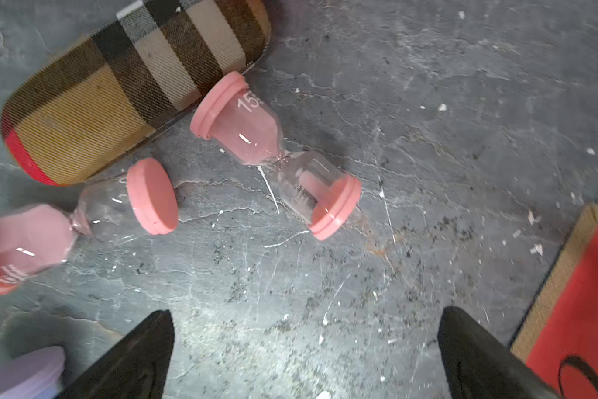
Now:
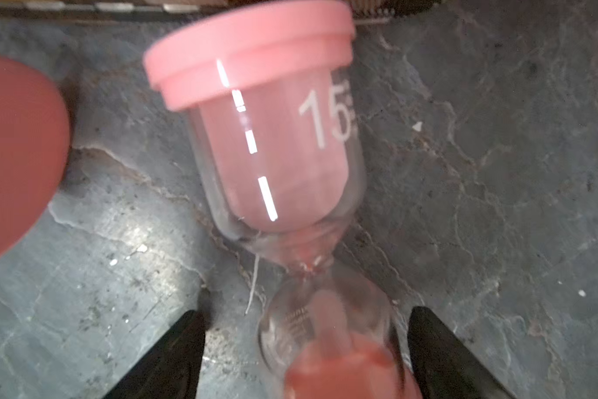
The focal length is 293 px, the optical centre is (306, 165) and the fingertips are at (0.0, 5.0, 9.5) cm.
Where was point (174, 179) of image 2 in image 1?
[217, 175]
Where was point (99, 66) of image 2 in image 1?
[168, 151]
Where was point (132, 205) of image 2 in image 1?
[207, 196]
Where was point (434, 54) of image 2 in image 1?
[284, 60]
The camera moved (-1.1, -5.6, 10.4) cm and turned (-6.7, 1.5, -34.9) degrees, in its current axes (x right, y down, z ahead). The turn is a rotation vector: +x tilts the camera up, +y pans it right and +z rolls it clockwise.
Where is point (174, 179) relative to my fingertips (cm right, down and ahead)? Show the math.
In image 1: (217, 175)
Lens distortion: small
With the camera's turn undone = (217, 175) rotated by (6.7, -1.5, 34.9) degrees = (229, 86)
Shift in y = 86 - 179 = -93 px
Pixels from centre = 86 - 165 = -79 px
Depth = (focal length * move down - pixels from centre * move ahead) / shift = (293 * (-5.6) - (-79) * 10.4) / (-93) = (-1640.8 - (-821.6)) / (-93) = -819.2 / (-93) = 8.8 cm
Right of the camera = (x - centre x) * depth / focal length = (174 - 306) * 8.8 / 293 = -4.0 cm
Down from the camera = (y - centre y) * depth / focal length = (179 - 165) * 8.8 / 293 = 0.4 cm
From the fingertips = (right, down, depth) - fingertips = (-4.0, 0.4, 8.8) - (0.0, 5.0, 9.5) = (-4.0, -4.6, -0.7) cm
Would closing now pinch that exact spot? no
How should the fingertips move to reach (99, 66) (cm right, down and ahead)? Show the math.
In image 1: (168, 151)
Lens distortion: small
With the camera's turn undone = (168, 151) rotated by (6.7, -1.5, 34.9) degrees = (200, 36)
Shift in x = 200 - 99 = 101 px
Pixels from centre = 200 - 306 = -106 px
Depth = (focal length * move right - pixels from centre * move ahead) / shift = (293 * (-1.1) - (-106) * 10.4) / 101 = (-322.3 - (-1102.4)) / 101 = 780.1 / 101 = 7.7 cm
Right of the camera ~ -5.5 cm
Down from the camera ~ -2.4 cm
From the fingertips = (right, down, depth) - fingertips = (-5.5, -2.4, 7.7) - (0.0, 5.0, 9.5) = (-5.5, -7.4, -1.8) cm
Would closing now pinch that exact spot? no
